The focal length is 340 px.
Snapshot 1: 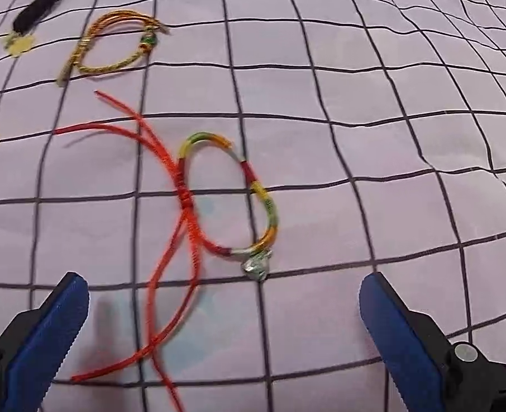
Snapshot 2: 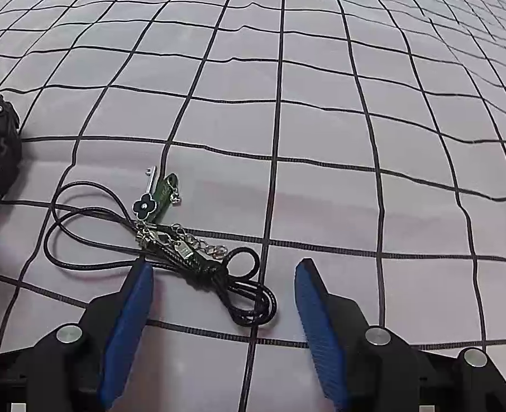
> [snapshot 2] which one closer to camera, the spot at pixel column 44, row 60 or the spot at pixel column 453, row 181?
the spot at pixel column 453, row 181
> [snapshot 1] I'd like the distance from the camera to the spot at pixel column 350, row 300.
around 12.6 cm
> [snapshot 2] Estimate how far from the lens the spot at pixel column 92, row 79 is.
around 17.6 cm
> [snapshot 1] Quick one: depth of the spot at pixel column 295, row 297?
around 12.6 cm
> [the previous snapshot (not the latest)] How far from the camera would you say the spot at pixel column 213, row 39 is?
around 18.3 cm
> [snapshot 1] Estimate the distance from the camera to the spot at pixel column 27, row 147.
around 14.3 cm
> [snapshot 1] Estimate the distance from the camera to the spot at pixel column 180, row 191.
around 13.7 cm
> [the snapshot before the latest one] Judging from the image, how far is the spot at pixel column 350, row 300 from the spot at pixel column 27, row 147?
around 16.4 cm
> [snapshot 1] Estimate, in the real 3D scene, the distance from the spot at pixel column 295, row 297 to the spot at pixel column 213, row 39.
around 14.8 cm
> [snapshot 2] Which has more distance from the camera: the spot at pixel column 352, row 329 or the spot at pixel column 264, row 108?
the spot at pixel column 264, row 108
